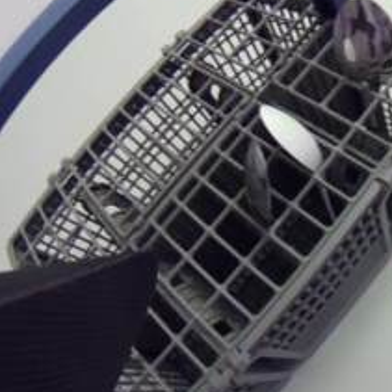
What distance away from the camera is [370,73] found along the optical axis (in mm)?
162

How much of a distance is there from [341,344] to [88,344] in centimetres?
20.5

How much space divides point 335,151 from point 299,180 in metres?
0.019

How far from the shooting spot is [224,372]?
152 mm

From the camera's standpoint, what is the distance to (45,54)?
0.118 m

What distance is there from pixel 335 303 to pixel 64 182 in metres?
0.166

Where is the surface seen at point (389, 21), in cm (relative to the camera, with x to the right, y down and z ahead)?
(7.8, -7.2, 15.0)

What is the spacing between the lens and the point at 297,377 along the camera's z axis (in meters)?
0.244

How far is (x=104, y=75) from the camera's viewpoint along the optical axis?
46.4 centimetres

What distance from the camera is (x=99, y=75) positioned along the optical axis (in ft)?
1.539

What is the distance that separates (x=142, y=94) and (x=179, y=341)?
13.4cm

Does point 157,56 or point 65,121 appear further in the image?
point 65,121

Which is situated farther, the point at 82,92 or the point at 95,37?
the point at 95,37

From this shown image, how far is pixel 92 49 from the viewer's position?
503 mm

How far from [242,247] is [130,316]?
0.088 meters

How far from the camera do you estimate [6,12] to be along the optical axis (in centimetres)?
53.9

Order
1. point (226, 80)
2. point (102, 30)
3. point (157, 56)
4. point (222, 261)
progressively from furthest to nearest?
point (102, 30), point (157, 56), point (226, 80), point (222, 261)

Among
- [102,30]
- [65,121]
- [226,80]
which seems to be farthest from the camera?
[102,30]

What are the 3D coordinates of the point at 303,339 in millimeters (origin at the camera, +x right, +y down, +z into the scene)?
(55, 78, 213)

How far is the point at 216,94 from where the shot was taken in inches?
8.31

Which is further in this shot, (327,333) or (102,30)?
(102,30)

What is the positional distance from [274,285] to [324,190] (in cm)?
4.2

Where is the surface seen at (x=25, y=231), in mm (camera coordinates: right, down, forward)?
(-101, 22, 235)
